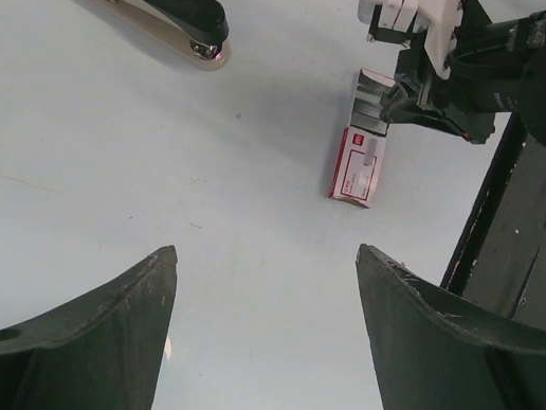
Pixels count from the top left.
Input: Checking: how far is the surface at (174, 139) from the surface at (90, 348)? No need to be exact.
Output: approx. 12 inches
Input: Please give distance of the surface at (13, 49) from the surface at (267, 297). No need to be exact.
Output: approx. 12 inches
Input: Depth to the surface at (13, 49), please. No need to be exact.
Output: approx. 13 inches
